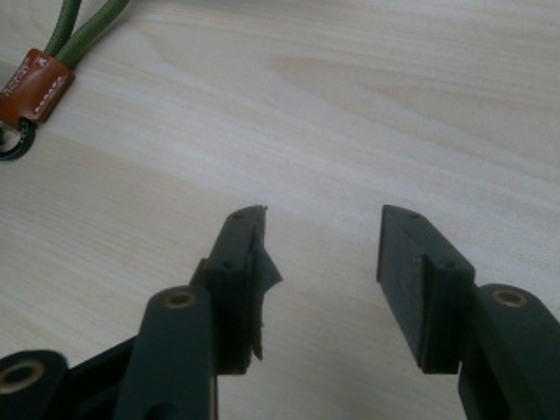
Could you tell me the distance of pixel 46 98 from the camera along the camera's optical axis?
0.19m

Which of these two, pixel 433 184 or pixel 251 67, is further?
pixel 251 67

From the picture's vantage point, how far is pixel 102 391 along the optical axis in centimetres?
6.2

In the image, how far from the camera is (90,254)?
0.17m

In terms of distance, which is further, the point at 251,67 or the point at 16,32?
the point at 16,32

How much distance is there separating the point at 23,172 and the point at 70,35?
0.242 ft

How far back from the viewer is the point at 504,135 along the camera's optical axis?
13.7 centimetres

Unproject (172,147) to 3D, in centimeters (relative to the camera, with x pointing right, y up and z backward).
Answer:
(-4.8, 2.8, -17.0)

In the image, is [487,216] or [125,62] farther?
[125,62]

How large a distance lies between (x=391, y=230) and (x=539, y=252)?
0.07 m

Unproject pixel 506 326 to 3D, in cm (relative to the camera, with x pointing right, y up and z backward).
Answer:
(3.6, -1.9, -6.0)

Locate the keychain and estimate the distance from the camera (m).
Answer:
(30, 83), 0.185 m

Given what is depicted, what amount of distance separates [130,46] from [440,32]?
146 millimetres

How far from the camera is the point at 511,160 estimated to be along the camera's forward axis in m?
0.13

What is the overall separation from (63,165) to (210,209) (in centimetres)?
8.0

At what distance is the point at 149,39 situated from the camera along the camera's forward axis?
189 mm

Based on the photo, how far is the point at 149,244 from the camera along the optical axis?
16.0 cm

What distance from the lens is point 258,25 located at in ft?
0.58
